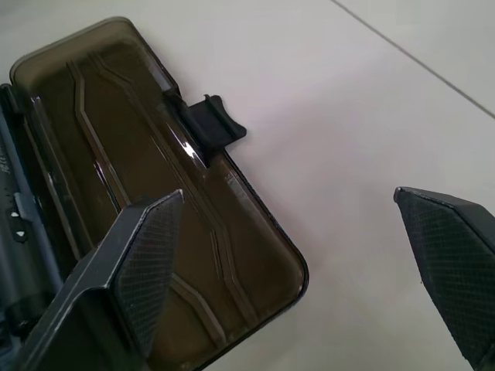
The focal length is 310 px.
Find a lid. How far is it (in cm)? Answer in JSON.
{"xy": [114, 142], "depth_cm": 17.7}
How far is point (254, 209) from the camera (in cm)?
15.2
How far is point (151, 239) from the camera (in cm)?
7.5
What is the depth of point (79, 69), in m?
0.202
